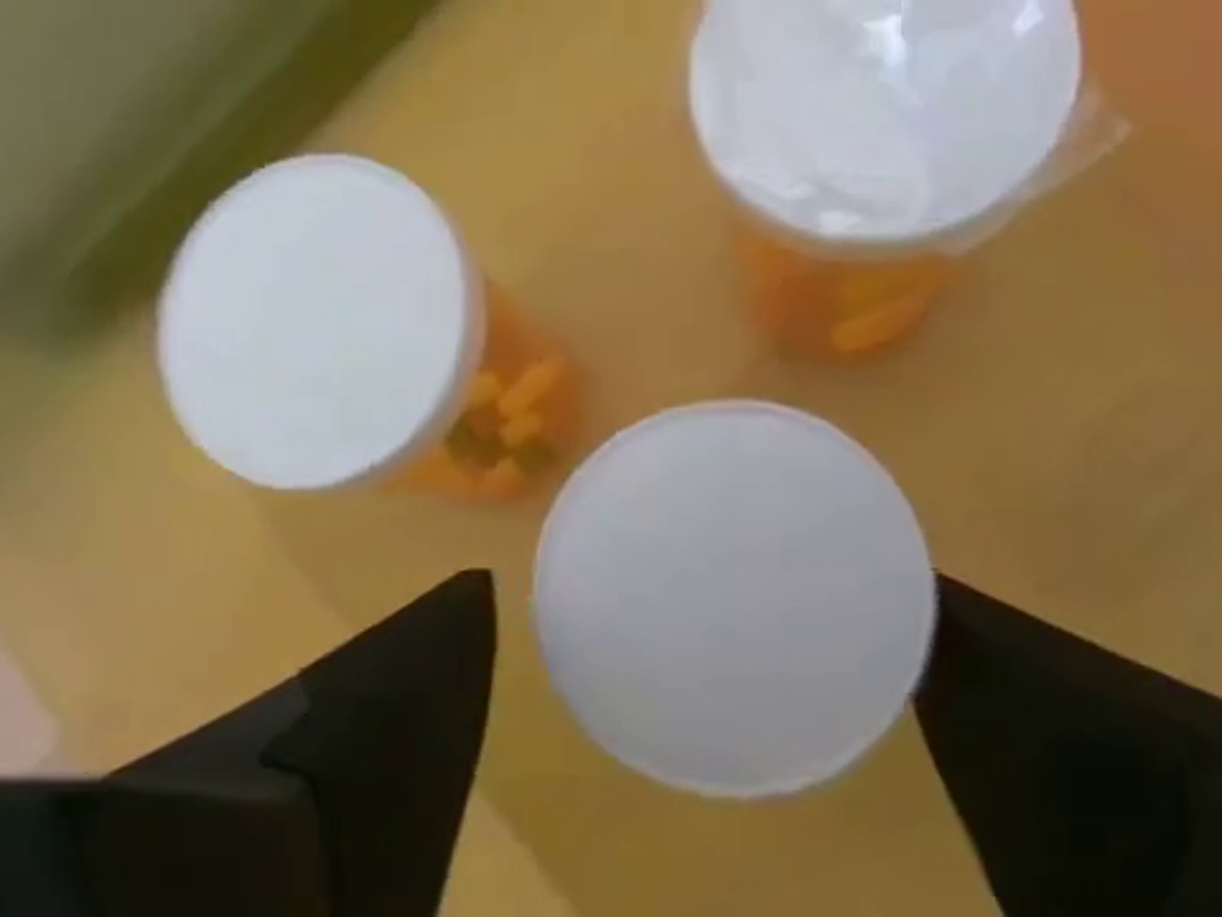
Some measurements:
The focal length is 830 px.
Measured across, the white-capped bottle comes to 4.4 cm.
